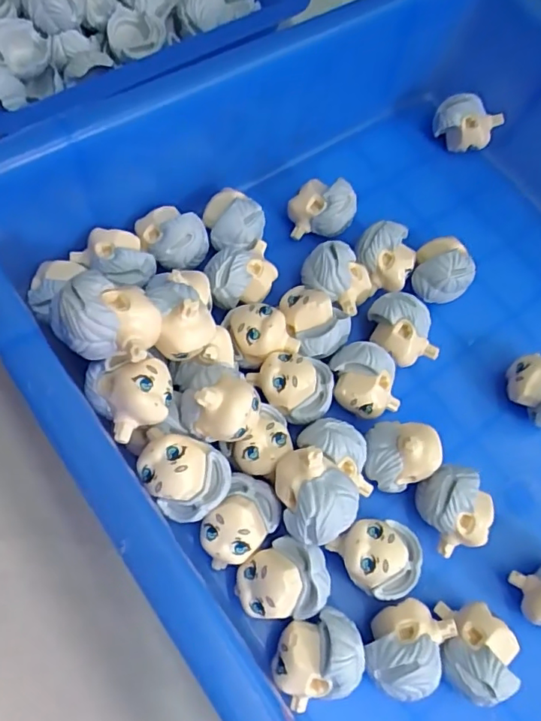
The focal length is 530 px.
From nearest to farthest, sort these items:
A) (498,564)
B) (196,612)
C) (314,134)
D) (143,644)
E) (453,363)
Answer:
(196,612)
(143,644)
(498,564)
(453,363)
(314,134)

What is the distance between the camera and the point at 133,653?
167 mm

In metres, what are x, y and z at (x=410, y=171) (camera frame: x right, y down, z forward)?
(0.067, -0.091, 0.255)

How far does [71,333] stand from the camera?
0.476ft

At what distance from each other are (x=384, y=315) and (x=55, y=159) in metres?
0.12

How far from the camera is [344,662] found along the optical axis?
0.495ft

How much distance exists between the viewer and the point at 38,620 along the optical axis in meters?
0.17

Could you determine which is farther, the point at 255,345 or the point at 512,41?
the point at 512,41

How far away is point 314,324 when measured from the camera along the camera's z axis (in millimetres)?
195

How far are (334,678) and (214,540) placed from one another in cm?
5.1

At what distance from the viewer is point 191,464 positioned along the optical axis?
0.15 meters

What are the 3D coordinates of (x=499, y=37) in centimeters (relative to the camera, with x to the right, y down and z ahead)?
(10.1, -14.2, 23.4)

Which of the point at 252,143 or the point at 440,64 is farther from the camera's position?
the point at 440,64

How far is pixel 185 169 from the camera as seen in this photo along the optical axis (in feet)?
0.71

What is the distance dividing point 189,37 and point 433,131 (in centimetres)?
12.0

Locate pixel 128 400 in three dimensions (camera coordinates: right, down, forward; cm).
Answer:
(-4.0, 1.1, 15.0)

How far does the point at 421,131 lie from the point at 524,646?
0.733 ft

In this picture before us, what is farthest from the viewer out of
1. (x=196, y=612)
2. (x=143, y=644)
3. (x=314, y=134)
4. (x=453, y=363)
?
(x=314, y=134)

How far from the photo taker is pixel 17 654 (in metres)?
0.17

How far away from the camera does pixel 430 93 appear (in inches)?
10.56

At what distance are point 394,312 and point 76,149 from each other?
0.12 meters

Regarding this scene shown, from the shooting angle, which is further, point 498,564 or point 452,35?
point 452,35

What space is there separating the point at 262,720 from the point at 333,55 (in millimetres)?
221
